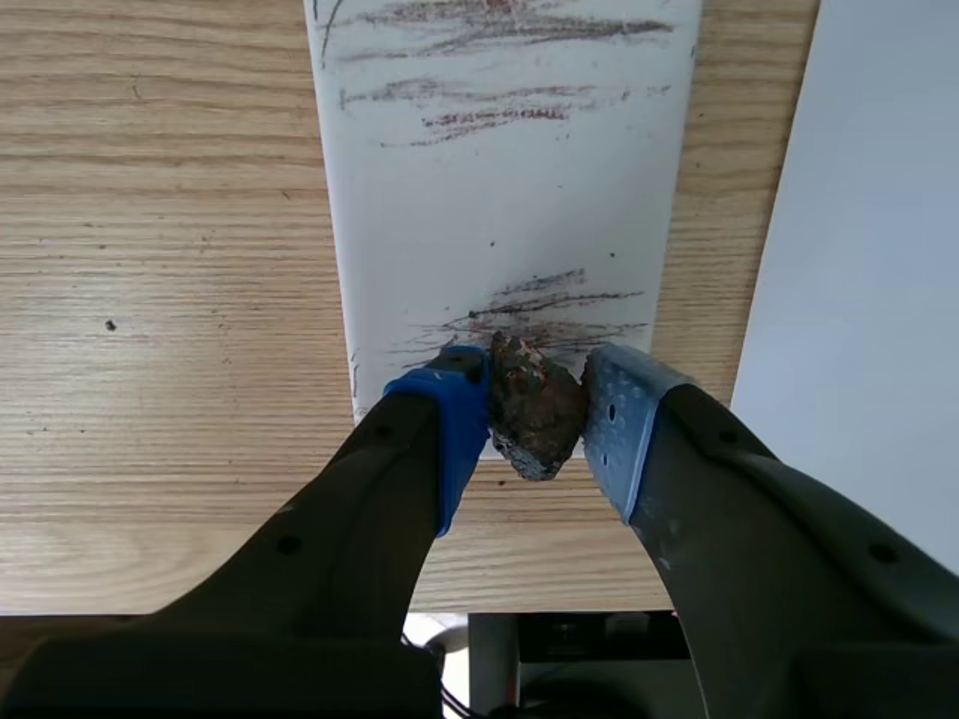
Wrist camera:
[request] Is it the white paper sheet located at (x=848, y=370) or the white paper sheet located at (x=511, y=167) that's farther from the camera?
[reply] The more distant is the white paper sheet located at (x=848, y=370).
